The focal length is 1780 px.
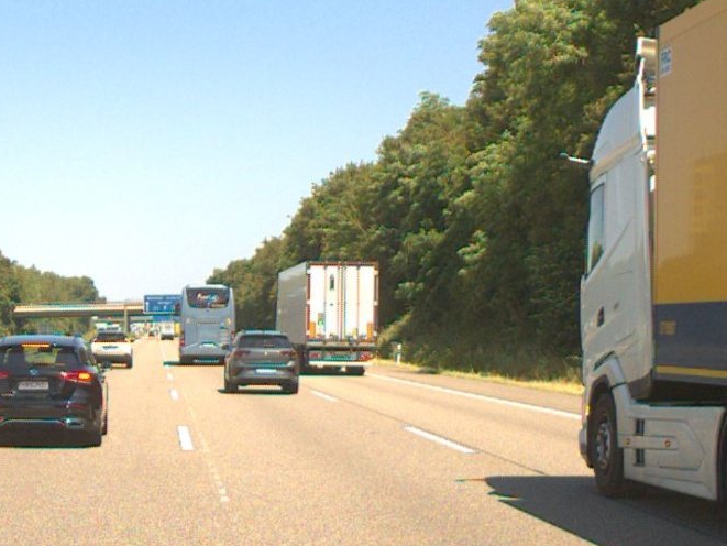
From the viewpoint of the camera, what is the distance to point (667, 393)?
51.1ft

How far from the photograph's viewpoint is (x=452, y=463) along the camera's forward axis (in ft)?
67.7

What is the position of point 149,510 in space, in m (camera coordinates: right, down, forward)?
(-1.83, 1.93, 15.04)

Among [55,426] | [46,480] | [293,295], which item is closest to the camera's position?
[46,480]

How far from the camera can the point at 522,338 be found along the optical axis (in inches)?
2921

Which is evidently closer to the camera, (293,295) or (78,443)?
(78,443)

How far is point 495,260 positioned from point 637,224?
59.2m

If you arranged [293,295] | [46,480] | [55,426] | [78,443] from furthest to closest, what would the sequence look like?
[293,295] → [78,443] → [55,426] → [46,480]

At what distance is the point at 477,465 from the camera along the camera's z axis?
67.6ft

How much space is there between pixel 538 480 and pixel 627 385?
2377mm

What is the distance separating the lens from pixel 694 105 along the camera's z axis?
15300mm

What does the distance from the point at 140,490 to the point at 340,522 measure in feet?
10.7

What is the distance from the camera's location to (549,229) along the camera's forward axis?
2732 inches

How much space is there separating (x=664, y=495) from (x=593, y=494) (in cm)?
170

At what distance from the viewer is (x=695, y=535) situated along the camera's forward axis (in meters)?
13.8

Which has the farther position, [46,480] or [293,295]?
[293,295]

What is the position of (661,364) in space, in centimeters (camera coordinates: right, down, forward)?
(258, 77, 1584)

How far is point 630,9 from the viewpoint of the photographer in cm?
6238

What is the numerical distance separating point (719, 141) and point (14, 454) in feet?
35.4

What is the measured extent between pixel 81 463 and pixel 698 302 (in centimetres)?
818

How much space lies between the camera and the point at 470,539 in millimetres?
13387

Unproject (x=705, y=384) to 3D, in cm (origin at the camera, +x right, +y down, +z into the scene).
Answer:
(286, 90, 1533)

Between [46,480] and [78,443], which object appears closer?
[46,480]
